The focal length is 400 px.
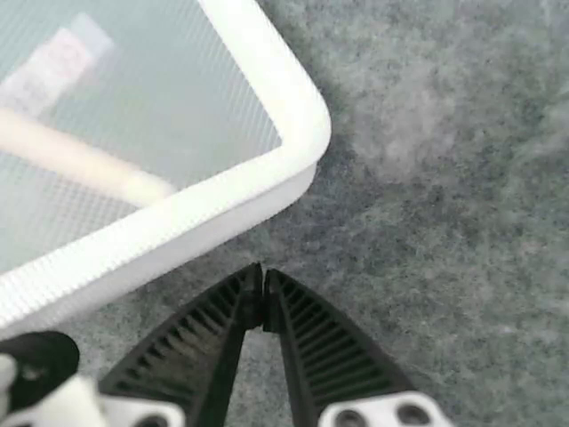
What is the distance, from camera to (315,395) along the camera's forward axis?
0.082 meters

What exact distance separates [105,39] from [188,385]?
0.141 m

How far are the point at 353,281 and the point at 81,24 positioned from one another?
0.494ft

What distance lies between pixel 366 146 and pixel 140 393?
0.396 ft

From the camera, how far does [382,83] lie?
0.168 metres

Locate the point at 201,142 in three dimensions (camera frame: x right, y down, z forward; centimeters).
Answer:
(-3.4, -2.7, 15.0)

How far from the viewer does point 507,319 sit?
151mm

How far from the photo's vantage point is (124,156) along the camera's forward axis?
14.8cm

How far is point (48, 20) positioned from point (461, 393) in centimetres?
21.8

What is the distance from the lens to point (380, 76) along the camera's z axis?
169 mm

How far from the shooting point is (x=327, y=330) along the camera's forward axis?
103mm

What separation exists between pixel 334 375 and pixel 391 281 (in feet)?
0.245

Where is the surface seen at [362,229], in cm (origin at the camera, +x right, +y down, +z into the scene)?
(2.8, 0.6, 15.9)

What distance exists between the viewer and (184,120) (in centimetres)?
15.2

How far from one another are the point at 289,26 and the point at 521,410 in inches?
6.93

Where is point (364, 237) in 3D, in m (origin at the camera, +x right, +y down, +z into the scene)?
(0.028, 0.009, 0.158)

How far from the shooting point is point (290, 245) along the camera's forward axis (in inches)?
6.27

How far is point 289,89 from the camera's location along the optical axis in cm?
14.8
